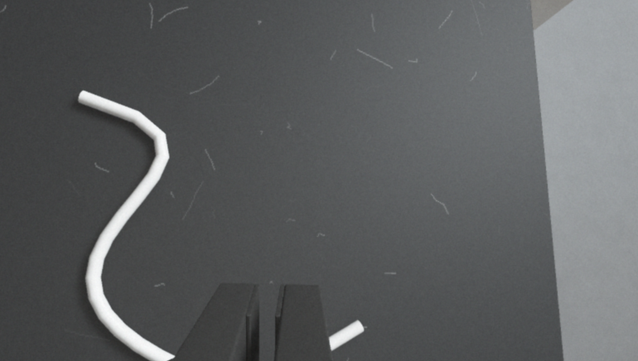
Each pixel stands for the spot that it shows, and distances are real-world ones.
Q1. For the log: distance between the point at <387, 44> and the point at <70, 161>? Use a full sentence.
A1. The point at <70, 161> lies at a distance from the point at <387, 44> of about 20 cm.

Q2. For the log: distance between the point at <46, 142> and the point at <248, 80>? Use a full sentence.
A2. The point at <248, 80> lies at a distance from the point at <46, 142> of about 11 cm.

Q3. For the log: distance between the point at <548, 50> and the point at <384, 291>? Use a full sentence.
A3. The point at <384, 291> lies at a distance from the point at <548, 50> of about 158 cm.

Q4. Depth of the point at <387, 44> from the viewer? Use a full sentence.
A4. The camera is separated from the point at <387, 44> by 29 cm.

